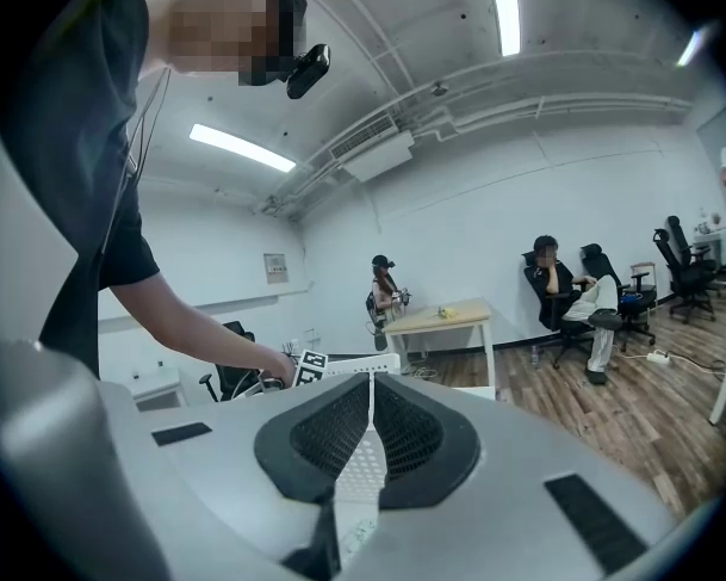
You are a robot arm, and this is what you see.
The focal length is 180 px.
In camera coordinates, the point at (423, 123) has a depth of 1.65 metres.
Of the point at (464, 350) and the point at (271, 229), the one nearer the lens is the point at (464, 350).
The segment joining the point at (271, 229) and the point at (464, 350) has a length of 3.85 metres.
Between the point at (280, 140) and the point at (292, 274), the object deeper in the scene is the point at (292, 274).
